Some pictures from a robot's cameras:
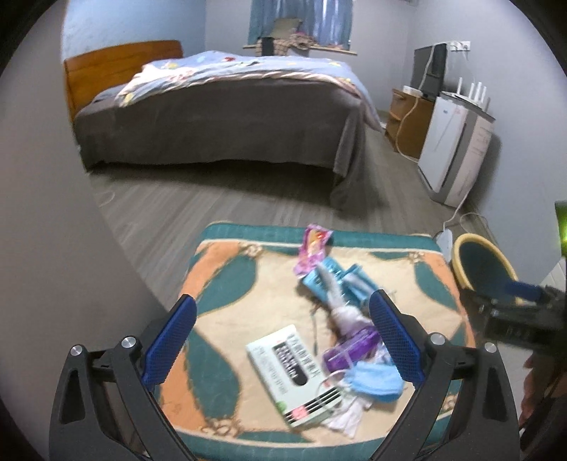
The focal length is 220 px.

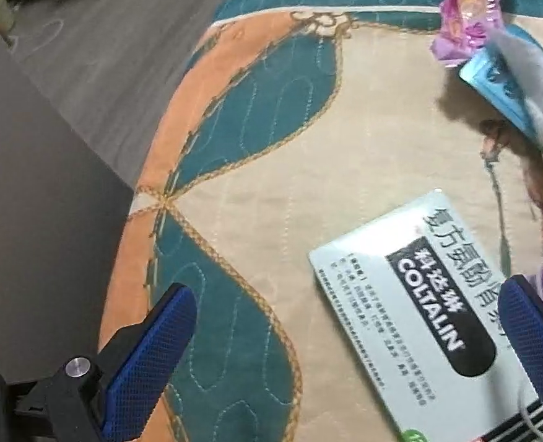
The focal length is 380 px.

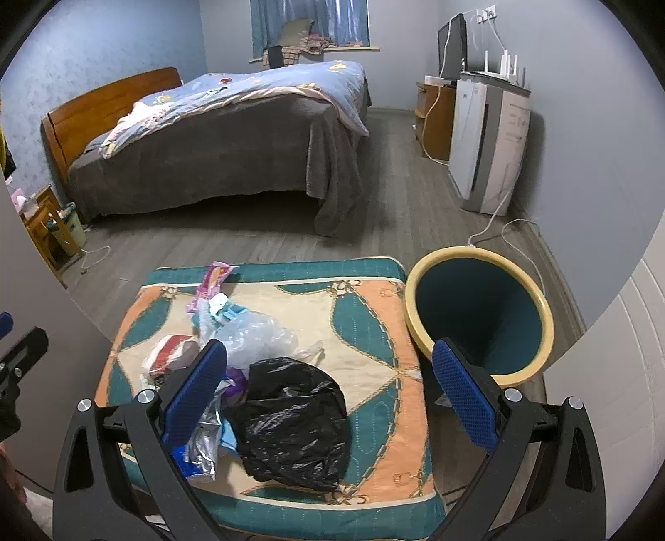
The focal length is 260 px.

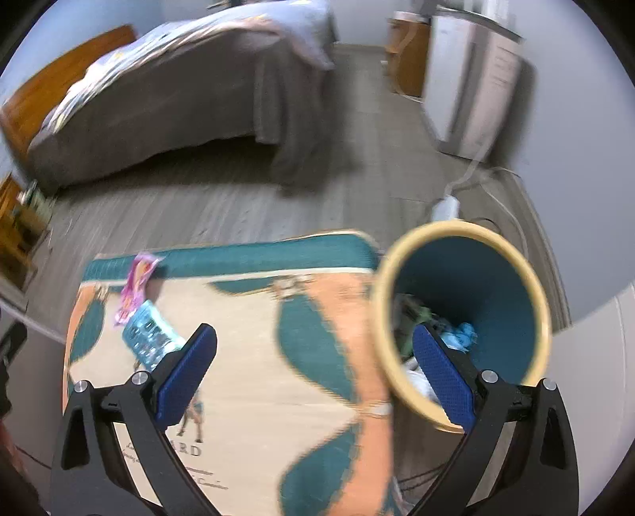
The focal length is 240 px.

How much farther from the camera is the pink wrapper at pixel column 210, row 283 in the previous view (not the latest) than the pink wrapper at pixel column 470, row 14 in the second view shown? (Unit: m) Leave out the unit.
0.203
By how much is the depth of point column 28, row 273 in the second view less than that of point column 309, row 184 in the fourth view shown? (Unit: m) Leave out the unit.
0.505
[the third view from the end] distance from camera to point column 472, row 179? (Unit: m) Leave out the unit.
0.179
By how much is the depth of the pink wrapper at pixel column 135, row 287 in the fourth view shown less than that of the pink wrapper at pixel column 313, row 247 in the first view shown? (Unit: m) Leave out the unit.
0.104
